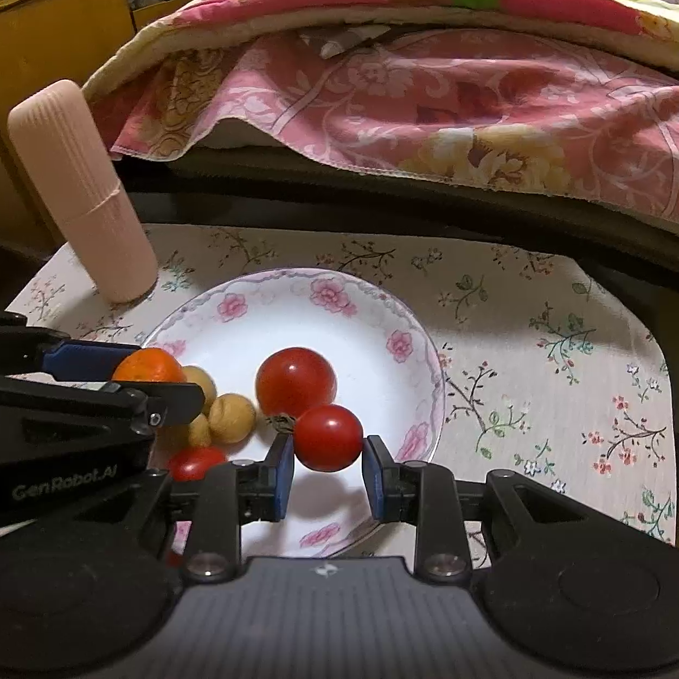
One person says the tomato at pixel (x=328, y=435) is left of the ribbed pale pink cylinder at pixel (x=55, y=136) in the camera view; another says right. Which word did the correct person use: left or right?
Answer:
Right
With the origin at the tomato at pixel (x=328, y=435) and x increasing to the right in the image, is the ribbed pale pink cylinder at pixel (x=55, y=136)'s x coordinate positive or negative?
Answer:
Negative
